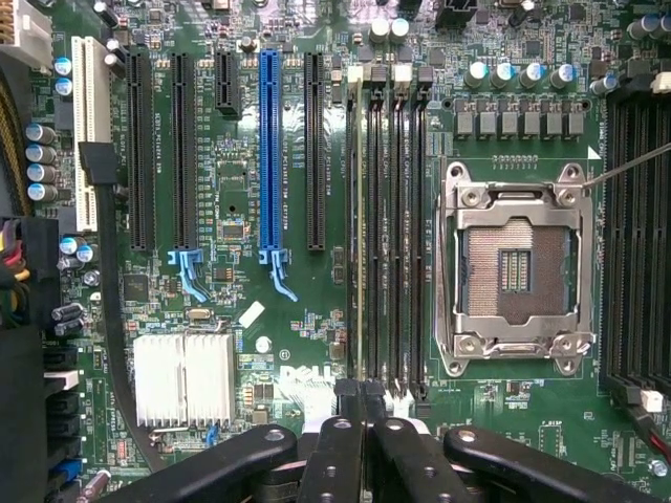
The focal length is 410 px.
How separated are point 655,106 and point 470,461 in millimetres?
197

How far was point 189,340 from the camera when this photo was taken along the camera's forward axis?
191 mm

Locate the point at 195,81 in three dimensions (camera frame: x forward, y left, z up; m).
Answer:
(0.195, 0.066, 0.084)

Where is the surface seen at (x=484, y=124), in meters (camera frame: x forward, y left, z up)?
(0.191, -0.070, 0.062)

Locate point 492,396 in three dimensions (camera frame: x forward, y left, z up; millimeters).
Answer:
(202, -78, -69)

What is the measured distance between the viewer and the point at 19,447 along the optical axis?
16.2cm

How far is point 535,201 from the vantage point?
0.194 metres

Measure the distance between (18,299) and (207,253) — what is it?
7.7cm

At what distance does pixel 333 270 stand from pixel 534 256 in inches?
3.78

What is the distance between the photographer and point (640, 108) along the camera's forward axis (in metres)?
0.193

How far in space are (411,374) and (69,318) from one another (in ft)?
0.543

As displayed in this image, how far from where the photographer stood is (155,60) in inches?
7.66

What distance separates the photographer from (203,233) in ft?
0.652

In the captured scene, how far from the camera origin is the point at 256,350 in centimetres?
20.1

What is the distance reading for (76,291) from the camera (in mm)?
199

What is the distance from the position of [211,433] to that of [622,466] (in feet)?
0.676

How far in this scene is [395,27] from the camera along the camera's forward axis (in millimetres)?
187

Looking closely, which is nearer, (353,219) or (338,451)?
(338,451)

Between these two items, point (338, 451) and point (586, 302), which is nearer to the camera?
point (338, 451)

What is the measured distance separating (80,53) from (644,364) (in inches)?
11.77
